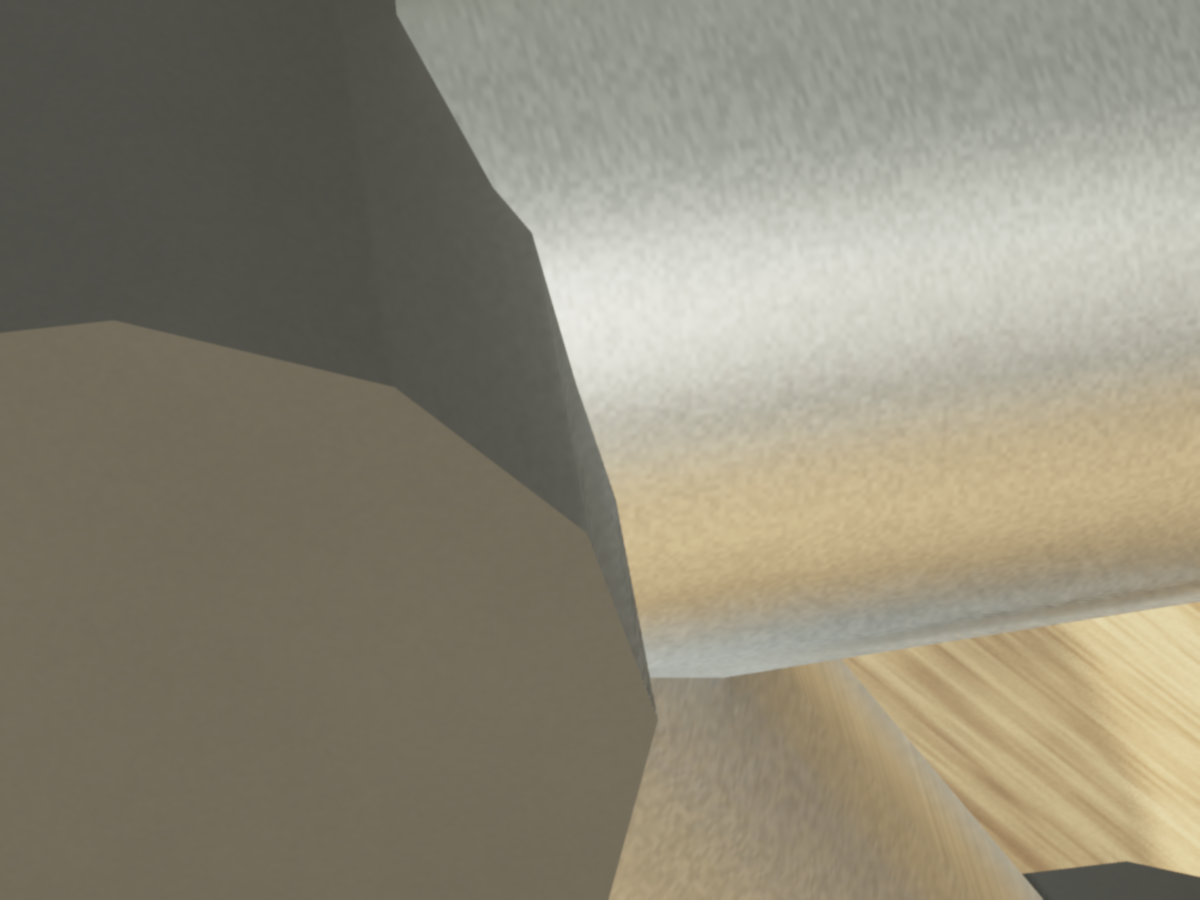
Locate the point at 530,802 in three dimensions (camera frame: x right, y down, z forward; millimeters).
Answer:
(-6, 29, 400)

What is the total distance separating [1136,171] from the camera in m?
0.424

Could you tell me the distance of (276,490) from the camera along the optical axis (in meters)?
0.373

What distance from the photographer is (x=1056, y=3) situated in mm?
427

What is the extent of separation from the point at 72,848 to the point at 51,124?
0.200 feet

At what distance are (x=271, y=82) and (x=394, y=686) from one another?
49mm

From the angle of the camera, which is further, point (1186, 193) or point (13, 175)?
point (1186, 193)

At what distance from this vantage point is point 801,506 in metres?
0.421

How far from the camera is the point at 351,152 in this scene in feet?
1.272

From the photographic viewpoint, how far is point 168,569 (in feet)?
1.238

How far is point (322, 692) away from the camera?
38.9cm

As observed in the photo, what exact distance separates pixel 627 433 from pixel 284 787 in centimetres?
4.3

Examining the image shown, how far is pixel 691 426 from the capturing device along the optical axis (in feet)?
1.358

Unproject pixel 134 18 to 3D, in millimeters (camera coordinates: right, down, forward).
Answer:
(-37, -34, 389)

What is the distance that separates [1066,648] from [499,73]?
485 mm

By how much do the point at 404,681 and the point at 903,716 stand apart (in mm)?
488

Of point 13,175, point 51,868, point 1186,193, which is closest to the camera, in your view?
point 13,175

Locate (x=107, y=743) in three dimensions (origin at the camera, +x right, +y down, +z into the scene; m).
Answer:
(-0.039, 0.023, 0.389)

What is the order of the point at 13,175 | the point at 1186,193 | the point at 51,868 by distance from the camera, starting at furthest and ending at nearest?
the point at 1186,193
the point at 51,868
the point at 13,175

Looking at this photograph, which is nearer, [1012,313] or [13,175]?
[13,175]

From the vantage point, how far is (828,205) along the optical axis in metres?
0.415

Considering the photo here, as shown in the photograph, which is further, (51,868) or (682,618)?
(682,618)
